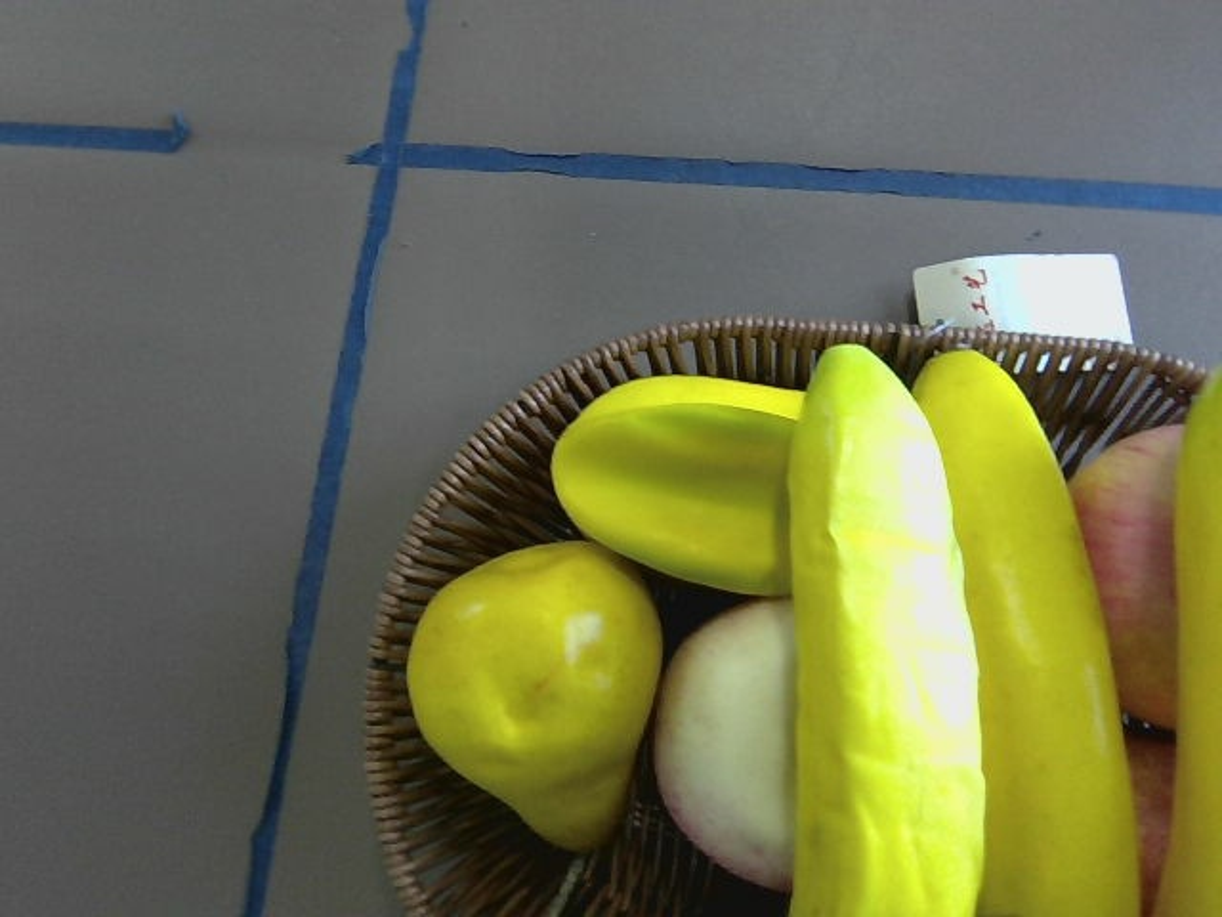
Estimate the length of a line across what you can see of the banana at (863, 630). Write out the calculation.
Actual size ≈ 3.7 cm
Edges: (797, 630), (969, 630)
Apparent size = 969 − 797 = 172 px
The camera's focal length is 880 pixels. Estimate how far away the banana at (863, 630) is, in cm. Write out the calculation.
Depth = focal length × actual size / apparent size = 880 × 3.7 / 172 = 18.9 cm
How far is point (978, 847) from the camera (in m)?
0.182
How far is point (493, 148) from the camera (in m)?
0.345
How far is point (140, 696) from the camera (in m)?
0.324
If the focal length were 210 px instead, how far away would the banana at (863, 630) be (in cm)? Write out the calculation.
Depth = focal length × actual size / apparent size = 210 × 3.7 / 172 = 4.5 cm
